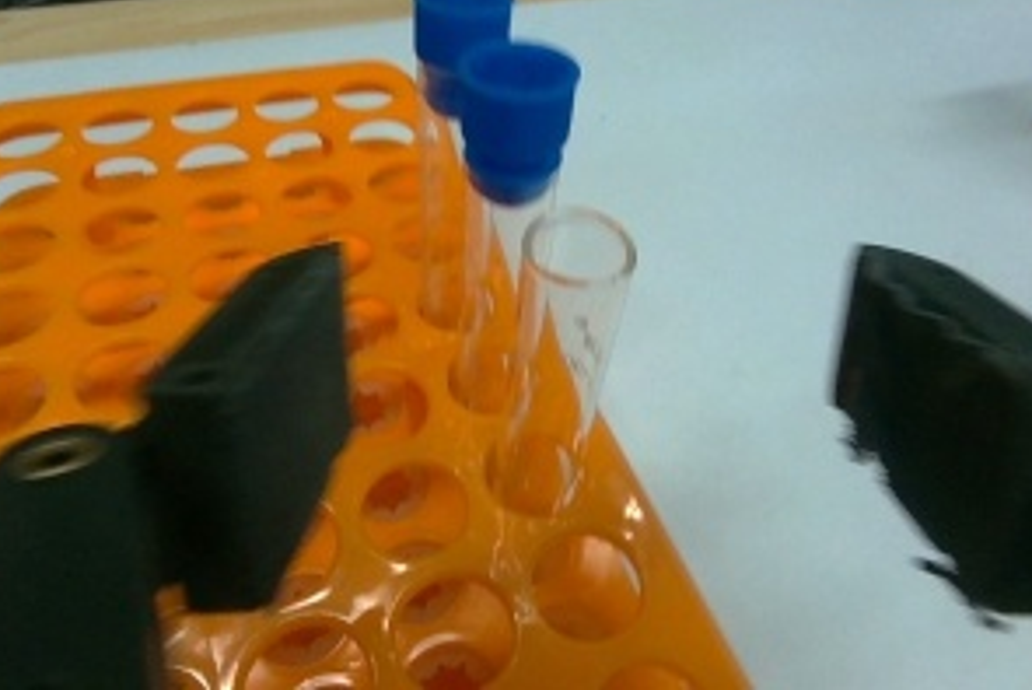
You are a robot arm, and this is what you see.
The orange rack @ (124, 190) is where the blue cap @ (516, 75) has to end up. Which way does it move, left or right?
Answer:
left
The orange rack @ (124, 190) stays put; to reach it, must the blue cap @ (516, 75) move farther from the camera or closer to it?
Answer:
farther
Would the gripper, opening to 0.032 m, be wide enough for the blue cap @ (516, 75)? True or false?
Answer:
true
